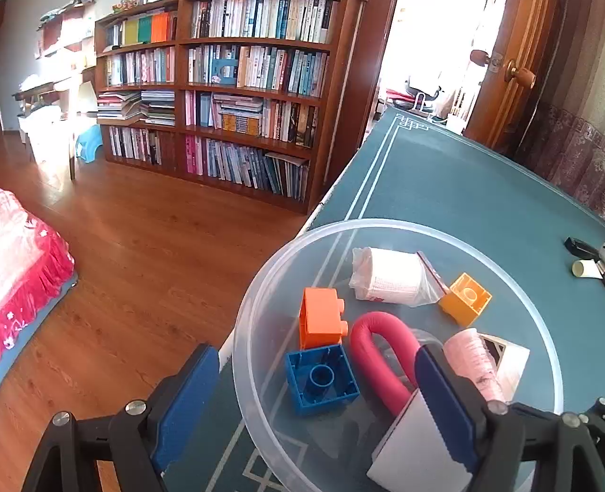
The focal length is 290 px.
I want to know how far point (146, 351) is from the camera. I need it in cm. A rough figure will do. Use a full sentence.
Measured from the camera, point (146, 351) is 80 centimeters away.

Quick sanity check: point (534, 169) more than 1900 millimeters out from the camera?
nope

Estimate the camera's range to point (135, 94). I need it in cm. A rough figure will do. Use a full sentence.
From the viewpoint of this photo, point (135, 94) is 137 centimeters away.

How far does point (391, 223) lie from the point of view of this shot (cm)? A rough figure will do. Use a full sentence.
The range from the camera to point (391, 223) is 22 centimeters.

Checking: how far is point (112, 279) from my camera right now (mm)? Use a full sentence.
In this image, the depth of point (112, 279) is roughly 993 millimeters.

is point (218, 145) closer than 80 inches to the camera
yep

